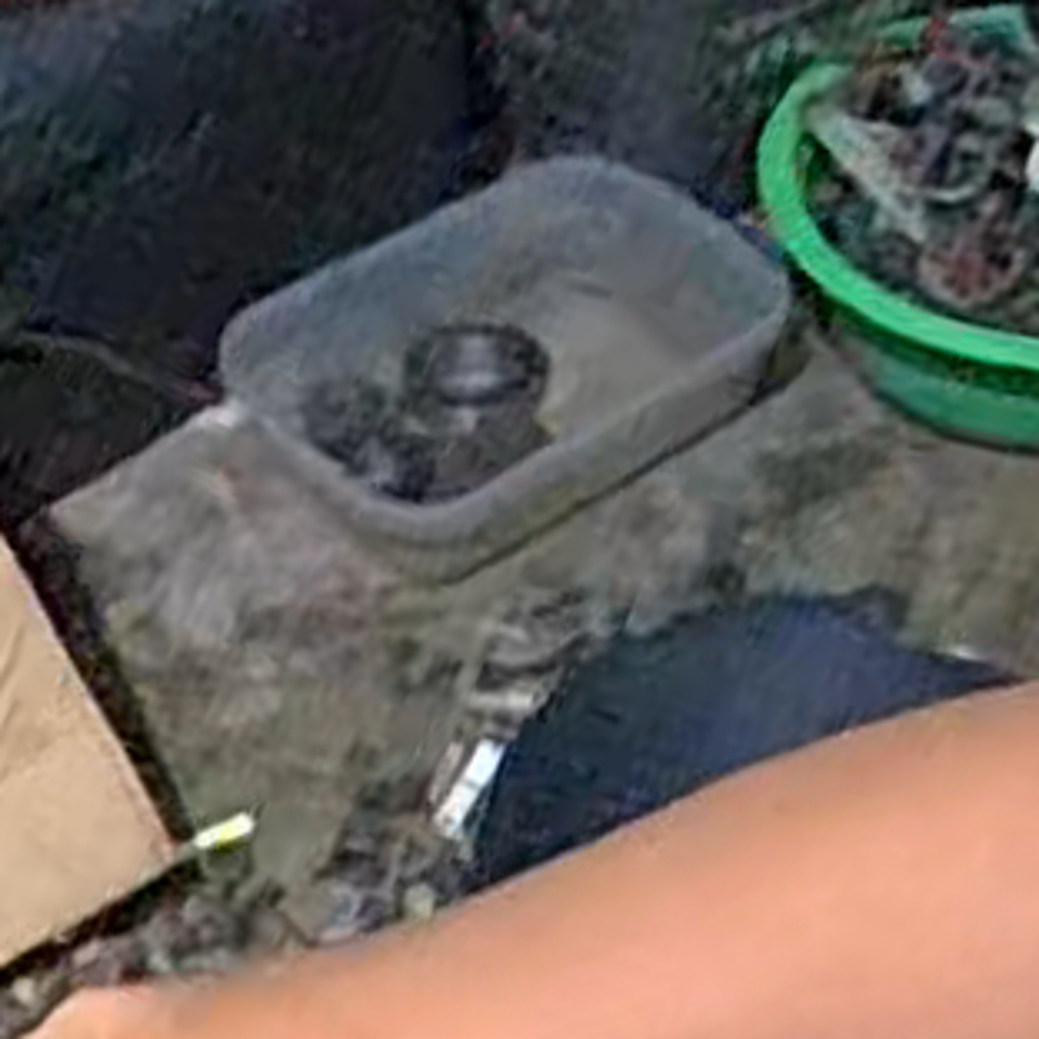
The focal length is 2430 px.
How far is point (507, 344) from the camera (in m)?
1.139
